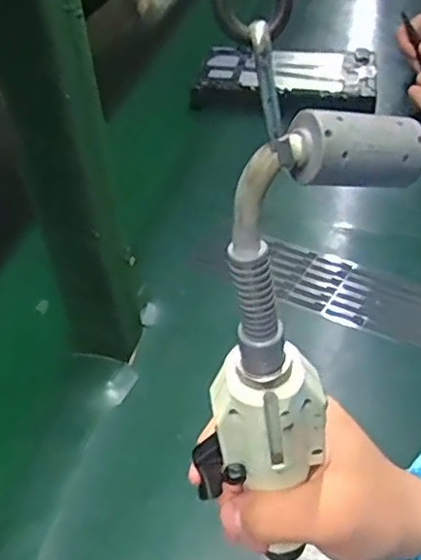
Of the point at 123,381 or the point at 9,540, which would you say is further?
the point at 123,381

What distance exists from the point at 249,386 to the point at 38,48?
0.232 meters

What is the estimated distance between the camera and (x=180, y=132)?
91.1 cm

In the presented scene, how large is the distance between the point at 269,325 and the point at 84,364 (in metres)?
0.341

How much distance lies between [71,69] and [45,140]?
0.045m

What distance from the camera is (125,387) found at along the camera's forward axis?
505 millimetres

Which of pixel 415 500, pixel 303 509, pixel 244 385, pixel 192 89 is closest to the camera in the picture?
pixel 244 385

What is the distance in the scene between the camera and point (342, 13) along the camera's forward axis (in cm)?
152.8

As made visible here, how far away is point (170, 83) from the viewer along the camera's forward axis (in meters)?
0.882

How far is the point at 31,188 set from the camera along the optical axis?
0.412 m

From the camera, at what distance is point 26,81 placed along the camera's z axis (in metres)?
0.365

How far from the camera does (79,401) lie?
0.489 m

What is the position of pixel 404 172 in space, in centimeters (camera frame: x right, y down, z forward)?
(5.4, -2.9, 17.2)

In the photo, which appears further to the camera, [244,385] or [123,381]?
[123,381]

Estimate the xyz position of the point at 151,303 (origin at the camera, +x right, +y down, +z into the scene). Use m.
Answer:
(-0.052, 0.022, 0.572)

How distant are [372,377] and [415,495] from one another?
23.3 centimetres

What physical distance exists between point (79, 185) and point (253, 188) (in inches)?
9.83

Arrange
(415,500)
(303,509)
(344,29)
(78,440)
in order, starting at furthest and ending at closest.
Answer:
1. (344,29)
2. (78,440)
3. (415,500)
4. (303,509)

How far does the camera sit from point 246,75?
881 mm

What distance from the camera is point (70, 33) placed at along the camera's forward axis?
358mm

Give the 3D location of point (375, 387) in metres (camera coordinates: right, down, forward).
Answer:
(0.138, 0.090, 0.521)

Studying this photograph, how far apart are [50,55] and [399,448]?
1.291 ft

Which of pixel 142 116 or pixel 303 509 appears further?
pixel 142 116
